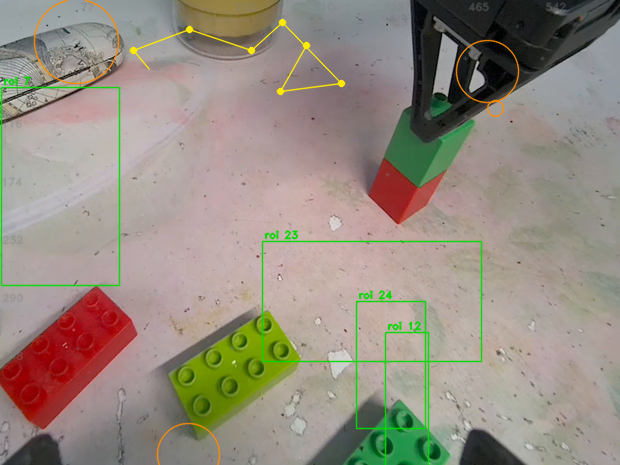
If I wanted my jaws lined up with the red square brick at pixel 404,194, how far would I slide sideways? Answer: 100 mm to the right
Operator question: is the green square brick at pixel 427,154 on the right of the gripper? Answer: Yes
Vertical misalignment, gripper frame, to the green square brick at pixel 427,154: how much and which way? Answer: 1 mm up
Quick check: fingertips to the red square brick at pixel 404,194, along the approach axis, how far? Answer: 190 mm
